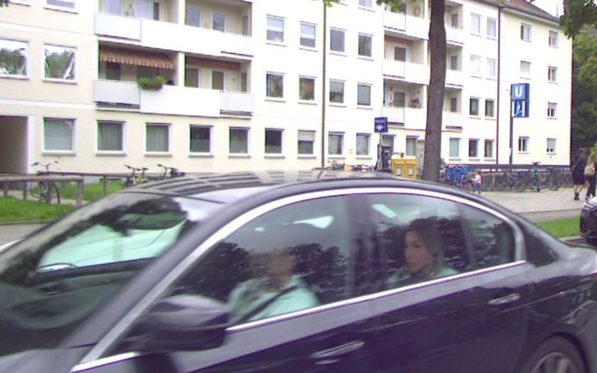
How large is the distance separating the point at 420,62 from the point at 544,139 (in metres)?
16.2

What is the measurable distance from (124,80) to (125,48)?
143 cm

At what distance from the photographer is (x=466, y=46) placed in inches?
1722

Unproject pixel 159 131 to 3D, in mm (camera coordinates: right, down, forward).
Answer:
(-6562, -2517, 30706)

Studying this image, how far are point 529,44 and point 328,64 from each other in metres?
21.1

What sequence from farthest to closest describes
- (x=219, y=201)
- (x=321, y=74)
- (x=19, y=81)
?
(x=321, y=74)
(x=19, y=81)
(x=219, y=201)

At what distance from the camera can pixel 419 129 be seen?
41.1 meters

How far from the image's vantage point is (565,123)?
172 ft

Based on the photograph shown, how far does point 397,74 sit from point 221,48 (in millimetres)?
12694

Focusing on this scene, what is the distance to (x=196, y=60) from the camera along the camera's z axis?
32384 mm

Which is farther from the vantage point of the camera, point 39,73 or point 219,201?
point 39,73

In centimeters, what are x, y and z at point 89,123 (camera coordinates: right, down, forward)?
(-897, -267, 2832)

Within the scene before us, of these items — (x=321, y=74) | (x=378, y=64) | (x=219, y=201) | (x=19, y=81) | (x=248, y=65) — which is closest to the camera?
(x=219, y=201)

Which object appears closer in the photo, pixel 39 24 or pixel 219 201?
pixel 219 201

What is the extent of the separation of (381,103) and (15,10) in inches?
820

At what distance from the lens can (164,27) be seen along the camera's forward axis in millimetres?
30016

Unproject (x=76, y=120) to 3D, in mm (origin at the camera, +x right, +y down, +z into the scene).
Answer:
(-9446, -2751, 28006)

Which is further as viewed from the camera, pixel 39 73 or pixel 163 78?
pixel 163 78

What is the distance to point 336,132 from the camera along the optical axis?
36.9 meters

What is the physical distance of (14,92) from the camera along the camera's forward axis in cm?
2648

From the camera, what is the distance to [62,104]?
1088 inches

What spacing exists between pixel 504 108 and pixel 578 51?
48.0 ft

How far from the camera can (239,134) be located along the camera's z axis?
1351 inches
